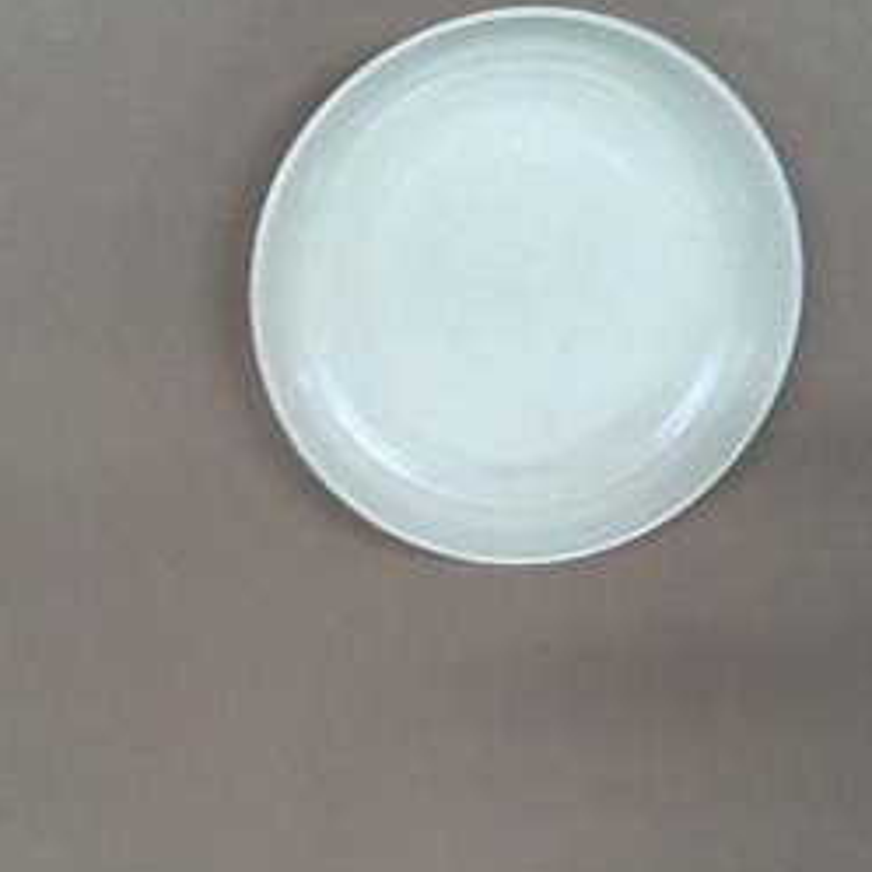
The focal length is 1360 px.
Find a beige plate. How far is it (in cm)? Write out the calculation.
Pixel: (527, 285)
Edges: (527, 8), (527, 565)
Span in pixels = 565 - 8 = 557 px
Physical span: about 20.0 cm
Distance = focal length * physical span / span in pixels = 1360 * 20.0 / 557 = 48.8 cm
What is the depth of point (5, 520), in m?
0.54
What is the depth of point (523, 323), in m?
0.51
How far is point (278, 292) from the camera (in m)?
0.49
